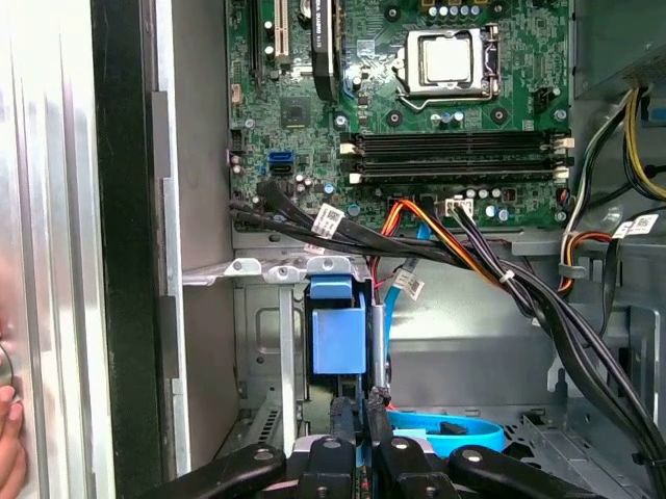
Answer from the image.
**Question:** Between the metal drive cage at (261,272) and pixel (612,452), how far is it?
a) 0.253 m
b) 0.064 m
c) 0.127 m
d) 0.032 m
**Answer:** a) 0.253 m

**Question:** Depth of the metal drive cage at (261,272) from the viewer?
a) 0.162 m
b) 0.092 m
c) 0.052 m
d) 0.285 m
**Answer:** a) 0.162 m

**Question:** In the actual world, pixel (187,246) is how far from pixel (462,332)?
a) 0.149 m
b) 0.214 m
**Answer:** b) 0.214 m

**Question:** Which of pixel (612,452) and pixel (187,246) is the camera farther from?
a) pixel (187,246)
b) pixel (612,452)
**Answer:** b) pixel (612,452)

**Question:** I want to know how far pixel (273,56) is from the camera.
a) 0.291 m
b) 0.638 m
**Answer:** a) 0.291 m

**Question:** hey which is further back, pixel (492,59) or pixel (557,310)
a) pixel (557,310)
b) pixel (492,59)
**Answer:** b) pixel (492,59)

